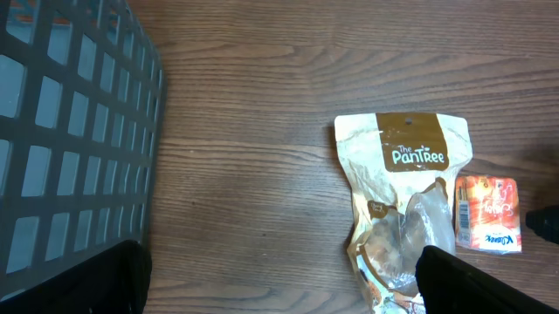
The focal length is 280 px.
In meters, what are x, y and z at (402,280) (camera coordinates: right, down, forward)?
(0.114, 0.115, 0.265)

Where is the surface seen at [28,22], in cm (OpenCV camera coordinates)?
(-12.1, -6.5, 13.5)

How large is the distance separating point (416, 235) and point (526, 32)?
0.29m

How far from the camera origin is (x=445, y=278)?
80 millimetres

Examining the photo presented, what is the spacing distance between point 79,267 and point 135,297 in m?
0.03

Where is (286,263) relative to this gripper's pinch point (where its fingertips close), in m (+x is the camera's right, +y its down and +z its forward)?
(0.007, 0.085, 0.221)

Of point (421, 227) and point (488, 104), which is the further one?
point (488, 104)

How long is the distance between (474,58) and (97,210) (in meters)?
0.42

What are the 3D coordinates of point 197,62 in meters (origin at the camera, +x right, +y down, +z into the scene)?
(-0.102, -0.118, 0.347)

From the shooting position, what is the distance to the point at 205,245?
12.64 inches

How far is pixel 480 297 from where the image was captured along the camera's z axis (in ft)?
0.22

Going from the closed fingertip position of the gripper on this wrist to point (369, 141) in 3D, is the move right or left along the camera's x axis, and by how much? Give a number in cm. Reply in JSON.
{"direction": "right", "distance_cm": 9.1}

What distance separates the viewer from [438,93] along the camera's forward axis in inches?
13.19

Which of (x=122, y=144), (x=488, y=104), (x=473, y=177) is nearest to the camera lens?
(x=122, y=144)

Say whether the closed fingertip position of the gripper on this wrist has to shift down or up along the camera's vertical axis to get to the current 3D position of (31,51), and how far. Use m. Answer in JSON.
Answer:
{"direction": "up", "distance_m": 0.085}

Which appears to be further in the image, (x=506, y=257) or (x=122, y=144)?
(x=506, y=257)

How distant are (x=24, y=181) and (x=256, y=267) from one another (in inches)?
9.14

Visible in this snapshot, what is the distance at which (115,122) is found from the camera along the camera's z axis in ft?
0.72

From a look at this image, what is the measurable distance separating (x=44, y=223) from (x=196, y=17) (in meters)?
0.29

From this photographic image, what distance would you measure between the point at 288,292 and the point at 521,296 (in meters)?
0.28

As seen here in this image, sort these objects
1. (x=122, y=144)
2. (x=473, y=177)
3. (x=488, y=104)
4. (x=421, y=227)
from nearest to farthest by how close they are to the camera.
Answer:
(x=122, y=144) → (x=421, y=227) → (x=473, y=177) → (x=488, y=104)

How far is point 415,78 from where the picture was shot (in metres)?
0.34

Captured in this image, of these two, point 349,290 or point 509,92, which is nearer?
point 349,290

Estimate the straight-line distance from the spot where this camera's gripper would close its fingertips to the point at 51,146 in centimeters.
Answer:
14.2

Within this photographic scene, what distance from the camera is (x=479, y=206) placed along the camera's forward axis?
11.47 inches

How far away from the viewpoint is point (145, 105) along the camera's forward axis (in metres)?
0.28

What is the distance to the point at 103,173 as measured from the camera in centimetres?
21.0
